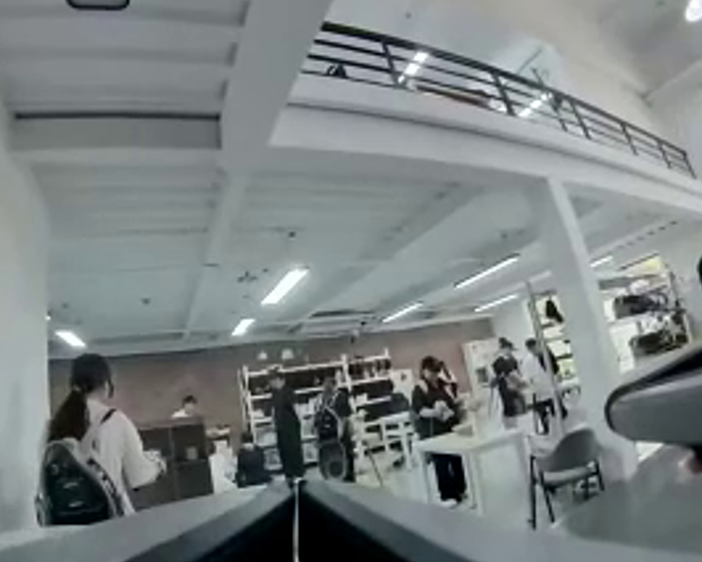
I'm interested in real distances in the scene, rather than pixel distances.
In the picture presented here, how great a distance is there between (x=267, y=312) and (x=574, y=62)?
574.1 cm

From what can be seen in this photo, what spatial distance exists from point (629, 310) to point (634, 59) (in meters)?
5.187

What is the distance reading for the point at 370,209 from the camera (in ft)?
12.547

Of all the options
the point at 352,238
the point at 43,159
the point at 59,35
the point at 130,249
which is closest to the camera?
the point at 59,35

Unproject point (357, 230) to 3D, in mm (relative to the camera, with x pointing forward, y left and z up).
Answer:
(4264, -74, 541)

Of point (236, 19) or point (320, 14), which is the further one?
point (236, 19)

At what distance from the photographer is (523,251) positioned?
5.092 meters

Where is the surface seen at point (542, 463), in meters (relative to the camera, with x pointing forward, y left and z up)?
(2.667, -1.419, -1.317)

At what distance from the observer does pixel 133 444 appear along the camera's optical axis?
61.54 inches

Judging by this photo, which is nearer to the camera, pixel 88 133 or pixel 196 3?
pixel 196 3

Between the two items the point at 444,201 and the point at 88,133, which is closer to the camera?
the point at 88,133

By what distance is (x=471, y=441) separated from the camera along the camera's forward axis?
3241mm

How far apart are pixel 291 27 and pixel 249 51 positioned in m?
0.296

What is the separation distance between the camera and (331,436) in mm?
4328

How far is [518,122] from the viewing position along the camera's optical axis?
3102 mm

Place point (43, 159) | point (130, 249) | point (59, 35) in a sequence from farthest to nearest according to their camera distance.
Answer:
point (130, 249), point (43, 159), point (59, 35)

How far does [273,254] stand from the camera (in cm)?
435.2

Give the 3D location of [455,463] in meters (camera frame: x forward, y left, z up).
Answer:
(3.837, -1.087, -1.846)

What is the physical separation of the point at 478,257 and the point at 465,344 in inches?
60.25

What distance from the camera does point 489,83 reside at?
11.931 feet

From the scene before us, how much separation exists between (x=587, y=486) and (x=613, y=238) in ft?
13.073

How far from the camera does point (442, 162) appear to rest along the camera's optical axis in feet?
8.686

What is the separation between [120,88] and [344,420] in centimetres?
392.4
